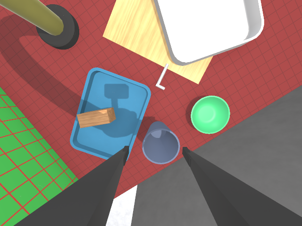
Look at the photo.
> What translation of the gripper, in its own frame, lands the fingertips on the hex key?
right 0.023 metres; up 0.111 metres; forward 0.171 metres
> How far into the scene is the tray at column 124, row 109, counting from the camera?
0.322 metres
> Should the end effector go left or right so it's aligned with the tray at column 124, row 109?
left
